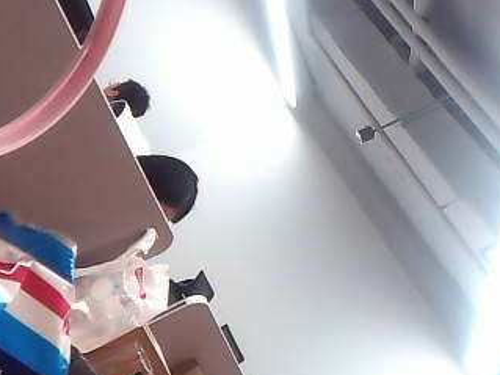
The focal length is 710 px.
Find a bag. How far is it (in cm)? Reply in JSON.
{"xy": [119, 292], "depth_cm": 103.2}
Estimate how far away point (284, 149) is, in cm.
609.1
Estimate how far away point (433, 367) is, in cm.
515.2
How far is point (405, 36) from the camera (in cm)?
517.1
